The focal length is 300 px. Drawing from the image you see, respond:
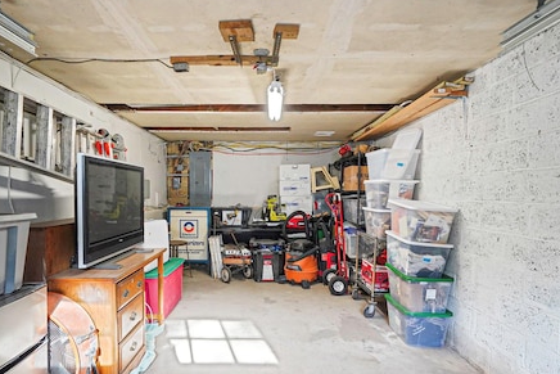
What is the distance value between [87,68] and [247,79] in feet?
4.10

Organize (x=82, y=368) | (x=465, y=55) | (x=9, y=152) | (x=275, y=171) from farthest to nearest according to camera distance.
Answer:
(x=275, y=171) > (x=465, y=55) > (x=9, y=152) > (x=82, y=368)

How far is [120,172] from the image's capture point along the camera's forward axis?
2.41 metres

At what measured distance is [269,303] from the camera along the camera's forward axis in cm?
359

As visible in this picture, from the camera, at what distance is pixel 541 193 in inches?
75.8

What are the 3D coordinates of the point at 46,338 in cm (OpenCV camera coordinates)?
(-127, 82, 153)

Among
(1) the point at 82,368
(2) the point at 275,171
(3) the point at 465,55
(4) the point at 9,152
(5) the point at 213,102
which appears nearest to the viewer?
(1) the point at 82,368

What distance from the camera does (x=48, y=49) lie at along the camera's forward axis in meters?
1.99

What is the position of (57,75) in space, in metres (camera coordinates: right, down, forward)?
(-1.84, -0.91, 2.42)

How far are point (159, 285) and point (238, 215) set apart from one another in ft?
7.97

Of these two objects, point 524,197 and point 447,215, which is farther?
point 447,215

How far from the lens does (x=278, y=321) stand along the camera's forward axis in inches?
121

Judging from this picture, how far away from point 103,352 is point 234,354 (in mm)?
1003

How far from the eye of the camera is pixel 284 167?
215 inches

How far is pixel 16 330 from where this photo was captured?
1276 millimetres

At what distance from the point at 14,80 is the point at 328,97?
2607 millimetres

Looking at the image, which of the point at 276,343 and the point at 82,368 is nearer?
the point at 82,368

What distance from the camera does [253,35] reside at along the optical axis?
6.19 feet

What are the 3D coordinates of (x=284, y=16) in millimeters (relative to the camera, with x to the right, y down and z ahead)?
(13, -930, 1709)

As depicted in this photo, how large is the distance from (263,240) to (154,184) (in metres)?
2.00

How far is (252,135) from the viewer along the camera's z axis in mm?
5083

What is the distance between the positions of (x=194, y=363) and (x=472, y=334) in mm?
2182

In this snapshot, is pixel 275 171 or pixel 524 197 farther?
pixel 275 171
